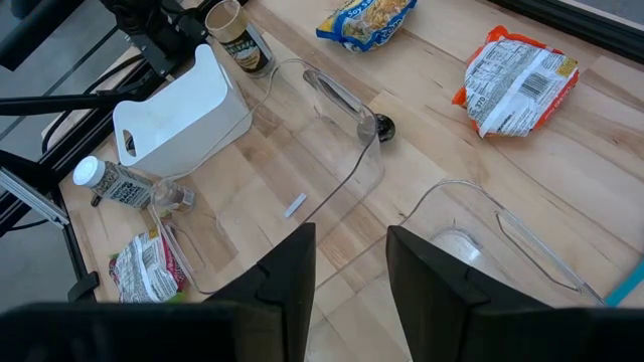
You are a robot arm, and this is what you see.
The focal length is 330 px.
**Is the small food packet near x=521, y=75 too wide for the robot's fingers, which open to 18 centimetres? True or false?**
False

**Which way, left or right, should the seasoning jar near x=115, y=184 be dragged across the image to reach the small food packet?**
Right

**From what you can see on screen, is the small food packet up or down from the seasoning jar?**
Up

